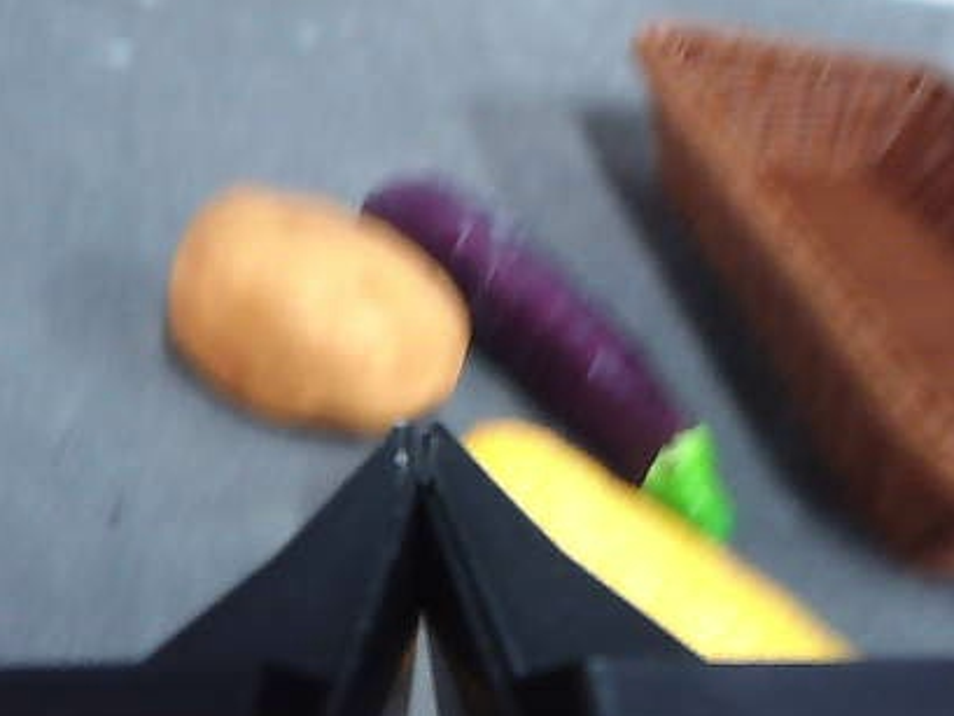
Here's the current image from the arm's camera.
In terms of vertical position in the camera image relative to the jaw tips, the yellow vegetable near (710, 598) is further down.
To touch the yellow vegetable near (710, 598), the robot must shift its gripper 6.8 cm right, 9.4 cm down and 9.0 cm forward.
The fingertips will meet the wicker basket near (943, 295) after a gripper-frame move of 23.8 cm right, 11.9 cm down and 32.9 cm forward.
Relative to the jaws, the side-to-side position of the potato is 2.8 cm left.
